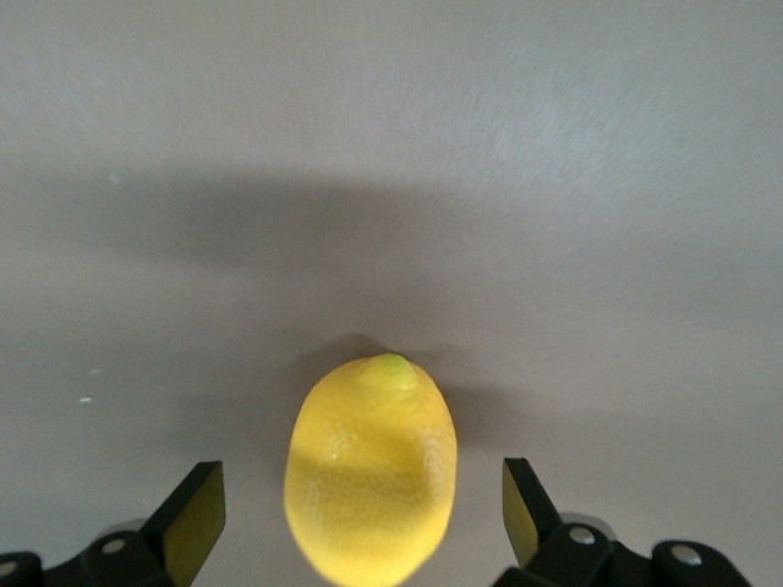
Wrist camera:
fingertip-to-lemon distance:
13 mm
